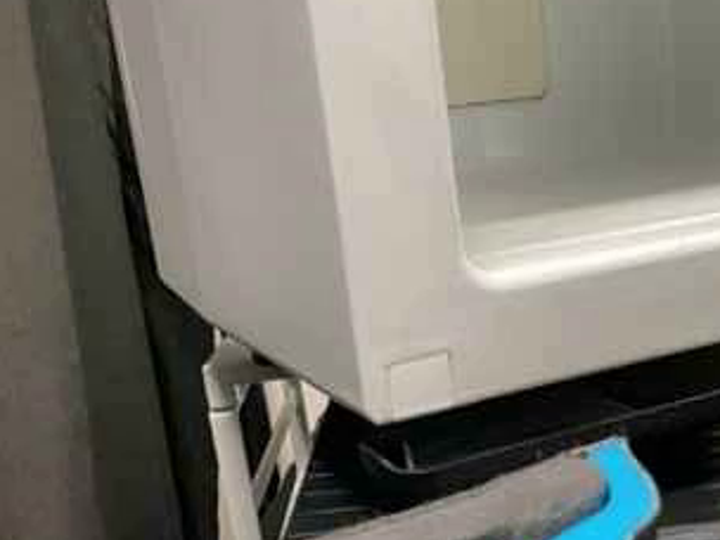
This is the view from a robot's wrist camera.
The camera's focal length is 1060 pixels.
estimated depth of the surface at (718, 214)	38.1 cm
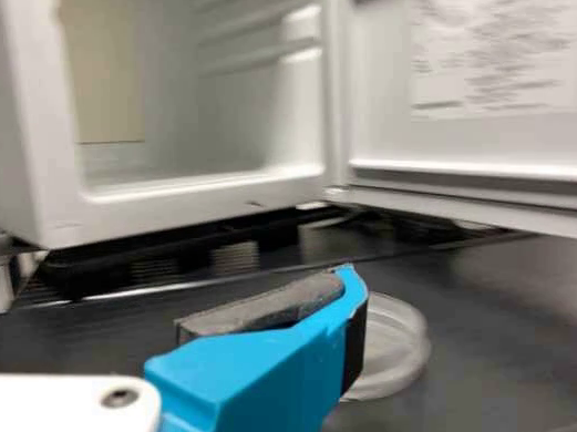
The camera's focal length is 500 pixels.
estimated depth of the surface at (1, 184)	42.8 cm
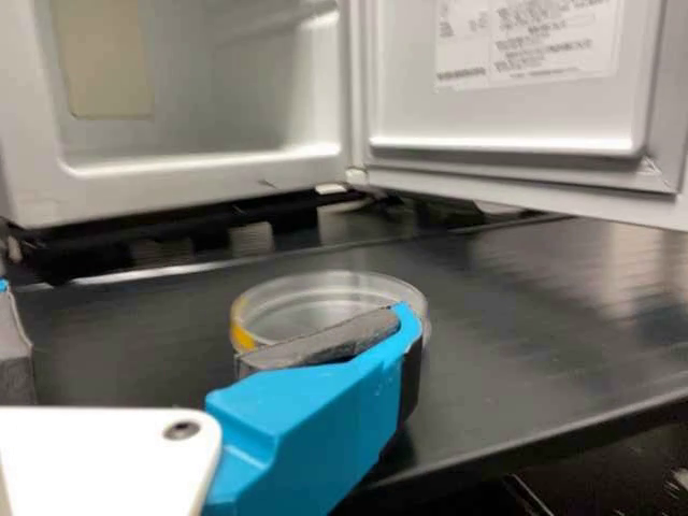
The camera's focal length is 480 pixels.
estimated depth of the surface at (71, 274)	36.8 cm
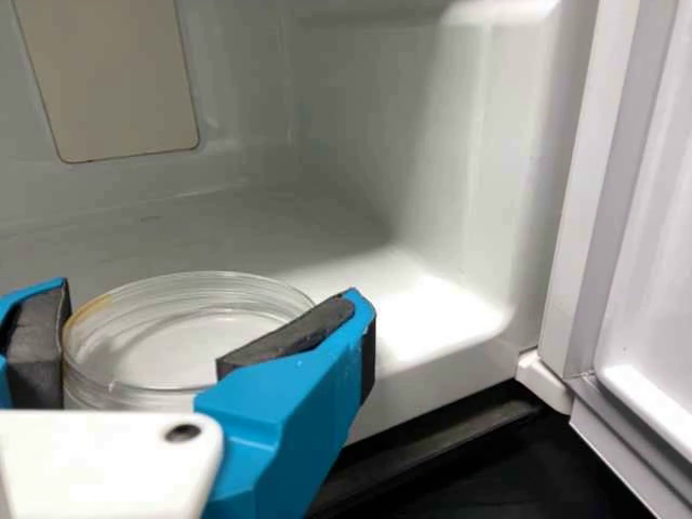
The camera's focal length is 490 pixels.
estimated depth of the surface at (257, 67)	41.6 cm
